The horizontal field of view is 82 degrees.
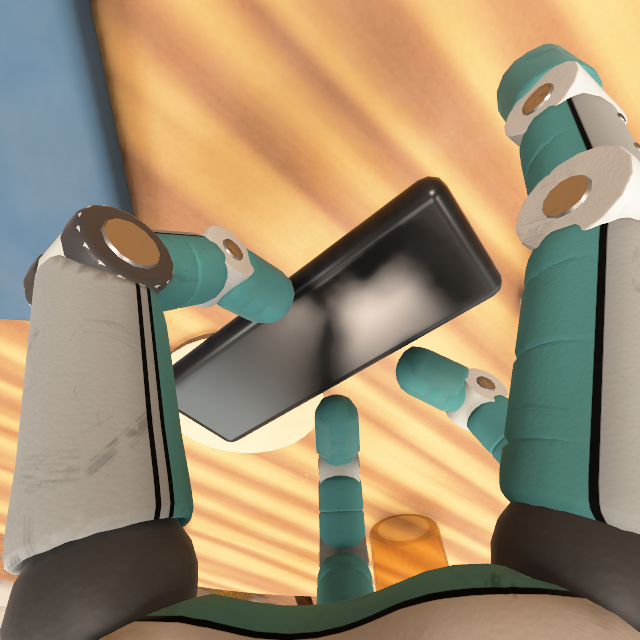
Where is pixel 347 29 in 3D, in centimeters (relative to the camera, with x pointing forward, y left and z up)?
(17.2, -1.3, 13.6)

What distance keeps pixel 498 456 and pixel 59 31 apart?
233mm

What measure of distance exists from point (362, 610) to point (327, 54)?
0.691ft

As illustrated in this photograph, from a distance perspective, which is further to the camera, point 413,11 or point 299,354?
point 413,11

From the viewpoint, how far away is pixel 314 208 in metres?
0.220

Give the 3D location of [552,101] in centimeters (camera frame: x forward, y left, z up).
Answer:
(7.2, -4.5, 4.3)

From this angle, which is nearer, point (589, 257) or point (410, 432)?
point (589, 257)

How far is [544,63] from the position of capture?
8.0 cm

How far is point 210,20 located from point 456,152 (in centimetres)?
13.8

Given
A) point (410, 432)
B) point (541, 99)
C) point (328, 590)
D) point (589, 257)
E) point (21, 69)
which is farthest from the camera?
point (410, 432)

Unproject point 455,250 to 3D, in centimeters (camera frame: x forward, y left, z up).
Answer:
(11.3, -4.2, 2.1)

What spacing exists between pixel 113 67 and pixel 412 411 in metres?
0.311

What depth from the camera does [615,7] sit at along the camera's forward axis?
16.8cm

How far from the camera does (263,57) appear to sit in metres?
0.177

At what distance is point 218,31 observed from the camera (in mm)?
171

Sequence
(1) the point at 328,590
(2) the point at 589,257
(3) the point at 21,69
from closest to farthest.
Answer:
(2) the point at 589,257, (1) the point at 328,590, (3) the point at 21,69

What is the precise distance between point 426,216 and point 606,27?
0.163 meters

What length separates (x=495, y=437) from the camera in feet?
0.383

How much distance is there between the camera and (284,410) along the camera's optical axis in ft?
0.521

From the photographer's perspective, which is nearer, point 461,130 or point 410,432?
point 461,130

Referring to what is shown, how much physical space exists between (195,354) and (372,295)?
7.2 cm

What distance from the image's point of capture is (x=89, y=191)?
187mm

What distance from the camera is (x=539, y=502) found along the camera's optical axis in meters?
0.041
